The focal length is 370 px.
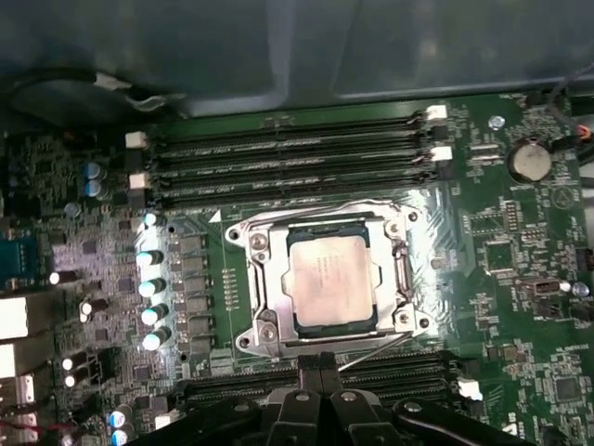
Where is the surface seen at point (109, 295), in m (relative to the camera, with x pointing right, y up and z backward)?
(-0.096, -0.035, -0.188)

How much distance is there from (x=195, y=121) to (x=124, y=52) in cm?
6.1

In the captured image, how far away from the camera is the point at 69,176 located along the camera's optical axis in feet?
0.622

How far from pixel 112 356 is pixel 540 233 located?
0.235 metres

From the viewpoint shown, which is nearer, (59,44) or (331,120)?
(59,44)

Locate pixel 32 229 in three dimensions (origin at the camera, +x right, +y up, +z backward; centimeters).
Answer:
(-13.5, -0.2, -18.8)

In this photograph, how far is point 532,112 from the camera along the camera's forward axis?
20.0 cm

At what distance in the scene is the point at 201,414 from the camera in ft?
0.318

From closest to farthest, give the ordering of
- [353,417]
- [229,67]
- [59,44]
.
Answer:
[353,417] → [59,44] → [229,67]

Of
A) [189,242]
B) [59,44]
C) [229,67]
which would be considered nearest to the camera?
[59,44]

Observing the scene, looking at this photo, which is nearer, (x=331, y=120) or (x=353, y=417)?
(x=353, y=417)

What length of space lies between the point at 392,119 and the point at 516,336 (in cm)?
13.4

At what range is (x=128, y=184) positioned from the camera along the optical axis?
176 mm

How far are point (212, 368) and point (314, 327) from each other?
0.185 feet

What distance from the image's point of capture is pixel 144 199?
6.81 inches

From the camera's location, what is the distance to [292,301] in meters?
0.185

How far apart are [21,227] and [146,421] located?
0.385ft

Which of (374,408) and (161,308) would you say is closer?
(374,408)

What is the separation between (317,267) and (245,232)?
0.041m

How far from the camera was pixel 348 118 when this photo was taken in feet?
0.640

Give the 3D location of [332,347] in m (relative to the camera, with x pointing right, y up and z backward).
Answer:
(0.019, -0.062, -0.189)

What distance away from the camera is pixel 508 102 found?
0.655ft

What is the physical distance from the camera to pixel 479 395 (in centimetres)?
17.3
